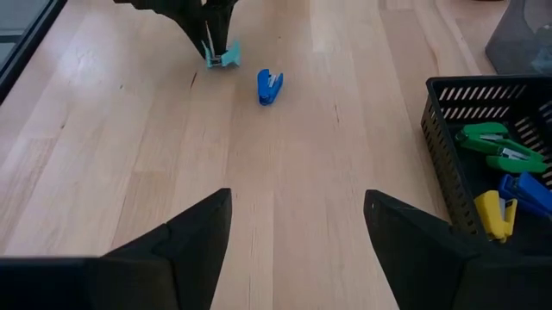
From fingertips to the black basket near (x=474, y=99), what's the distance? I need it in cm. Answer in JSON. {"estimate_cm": 24.0}
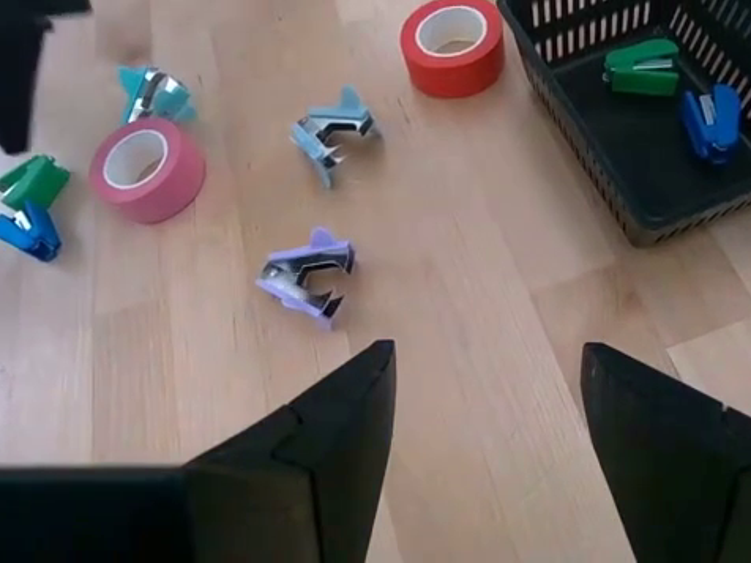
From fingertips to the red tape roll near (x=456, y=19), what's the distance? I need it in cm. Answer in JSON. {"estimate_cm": 27.5}
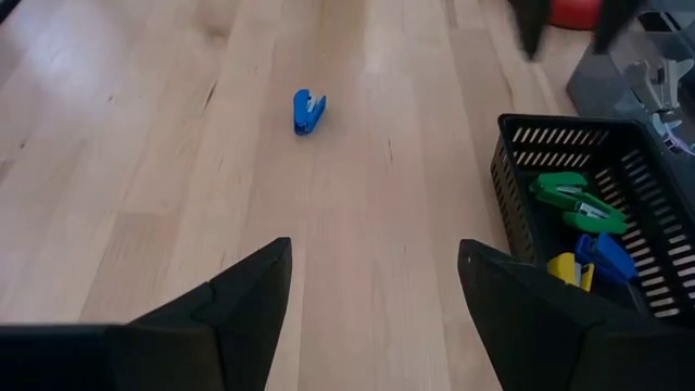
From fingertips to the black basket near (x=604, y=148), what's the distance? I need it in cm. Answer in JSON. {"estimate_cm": 26.2}
